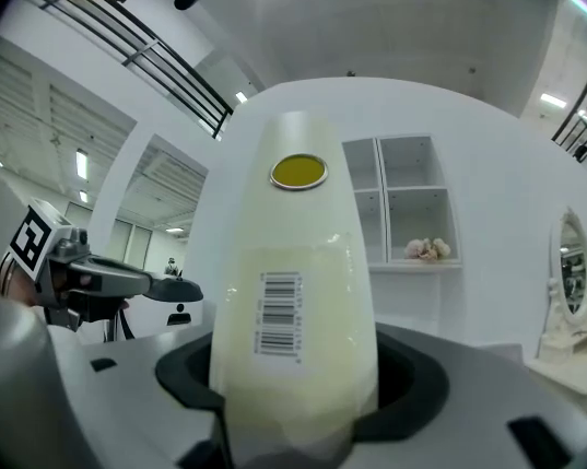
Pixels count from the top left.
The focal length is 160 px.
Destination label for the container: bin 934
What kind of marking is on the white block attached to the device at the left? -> A black-and-white square marker pattern
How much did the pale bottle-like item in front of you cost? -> I can't tell its price from what I see.
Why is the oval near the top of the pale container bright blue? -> The oval isn't blue; it's a yellowish-olive color with a silvery rim.
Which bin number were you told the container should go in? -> It should go in bin 934.
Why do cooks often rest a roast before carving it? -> So it keeps more of its juices
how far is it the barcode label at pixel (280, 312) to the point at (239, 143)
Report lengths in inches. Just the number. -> 81.7
